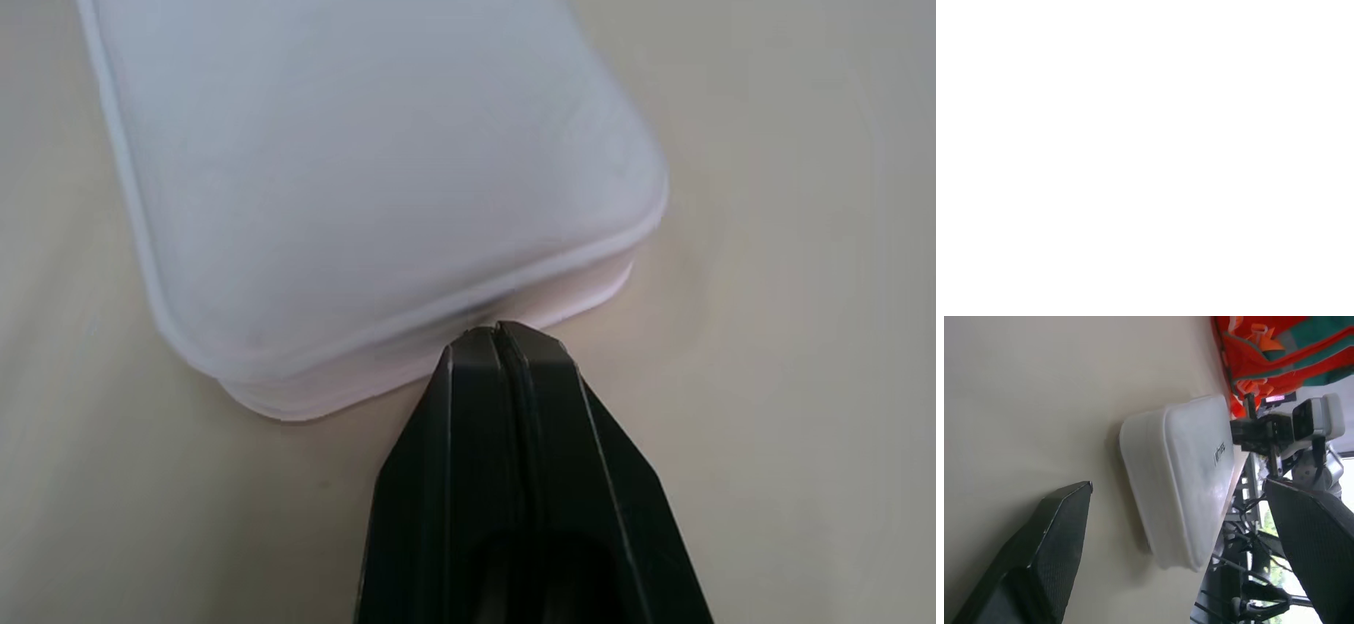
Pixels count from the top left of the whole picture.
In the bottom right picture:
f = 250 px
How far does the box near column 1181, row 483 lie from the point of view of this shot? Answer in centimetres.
10.7cm
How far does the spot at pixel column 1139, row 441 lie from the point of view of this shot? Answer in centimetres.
10.7cm
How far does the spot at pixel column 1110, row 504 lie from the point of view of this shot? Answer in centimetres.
12.0cm
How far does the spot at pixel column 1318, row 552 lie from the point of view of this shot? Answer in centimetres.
6.9cm
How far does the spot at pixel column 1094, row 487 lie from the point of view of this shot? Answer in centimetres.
11.2cm
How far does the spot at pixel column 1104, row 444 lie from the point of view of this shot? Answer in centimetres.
12.0cm
